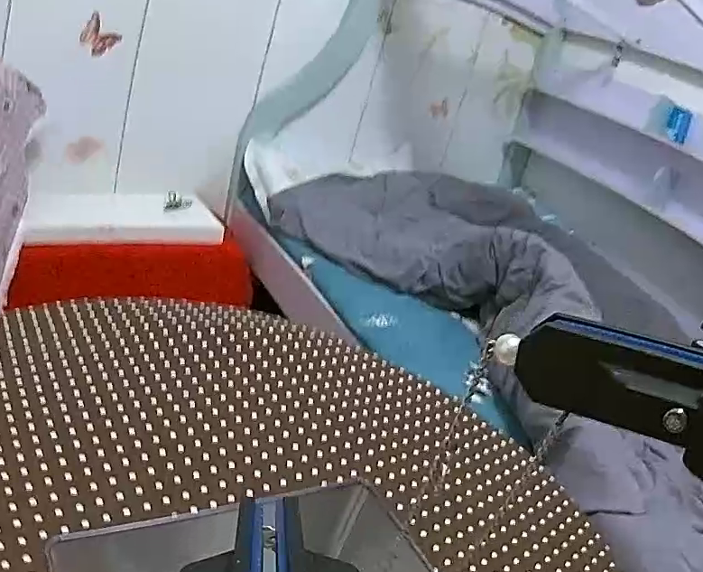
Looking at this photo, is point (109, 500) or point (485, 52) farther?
point (485, 52)

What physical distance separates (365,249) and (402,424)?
1000 millimetres

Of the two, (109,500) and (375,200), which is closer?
(109,500)

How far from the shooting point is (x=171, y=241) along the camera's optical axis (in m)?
1.439

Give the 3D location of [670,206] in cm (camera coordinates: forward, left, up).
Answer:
(163.6, -106.6, 30.0)

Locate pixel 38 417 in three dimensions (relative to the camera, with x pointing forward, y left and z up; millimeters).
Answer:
(294, 190, -76)

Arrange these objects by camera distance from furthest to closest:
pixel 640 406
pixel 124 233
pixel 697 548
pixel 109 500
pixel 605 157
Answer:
pixel 605 157 → pixel 124 233 → pixel 697 548 → pixel 109 500 → pixel 640 406

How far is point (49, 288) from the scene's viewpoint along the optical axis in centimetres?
127.6

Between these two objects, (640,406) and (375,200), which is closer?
(640,406)

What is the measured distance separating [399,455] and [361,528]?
0.130 metres

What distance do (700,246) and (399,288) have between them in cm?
102.5

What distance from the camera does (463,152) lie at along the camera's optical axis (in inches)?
84.14

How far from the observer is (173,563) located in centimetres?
20.2

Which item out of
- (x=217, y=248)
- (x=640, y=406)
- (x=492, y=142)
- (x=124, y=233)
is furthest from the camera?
(x=492, y=142)

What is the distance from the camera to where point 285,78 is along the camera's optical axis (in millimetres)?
1690

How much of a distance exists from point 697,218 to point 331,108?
1248mm

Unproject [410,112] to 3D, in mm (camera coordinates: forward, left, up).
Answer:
(1956, -223, 630)

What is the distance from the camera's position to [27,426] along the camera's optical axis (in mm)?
285

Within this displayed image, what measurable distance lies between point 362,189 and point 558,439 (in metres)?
1.026

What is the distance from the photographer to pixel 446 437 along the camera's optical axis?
404 millimetres

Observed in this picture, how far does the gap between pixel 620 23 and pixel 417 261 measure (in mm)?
1378

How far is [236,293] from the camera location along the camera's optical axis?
1.578m

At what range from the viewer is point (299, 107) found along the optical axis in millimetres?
1736
